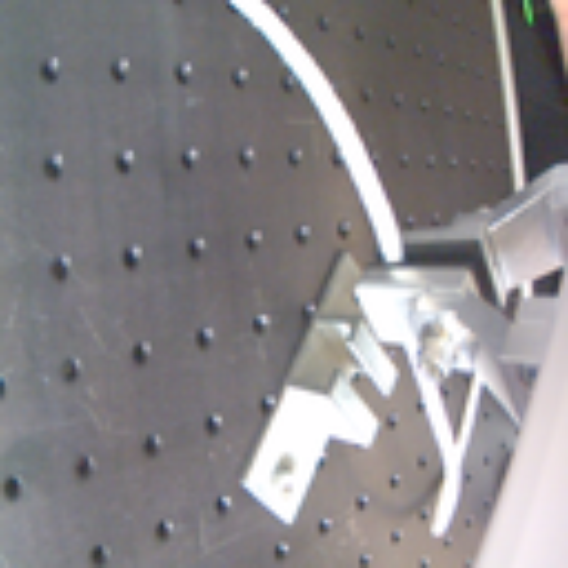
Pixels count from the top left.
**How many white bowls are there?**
There are none.

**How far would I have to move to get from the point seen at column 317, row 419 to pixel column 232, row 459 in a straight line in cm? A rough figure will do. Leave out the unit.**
4

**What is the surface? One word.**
Breadboard

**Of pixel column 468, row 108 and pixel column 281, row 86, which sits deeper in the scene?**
pixel column 468, row 108

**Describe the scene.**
A dark metal board with a grid of holes fills most of the view. On the right, silvery metal brackets sit near a white cable that curves down from the top. A pale, blurry shape fills the bottom right corner.

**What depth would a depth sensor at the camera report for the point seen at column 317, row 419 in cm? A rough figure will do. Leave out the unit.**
19

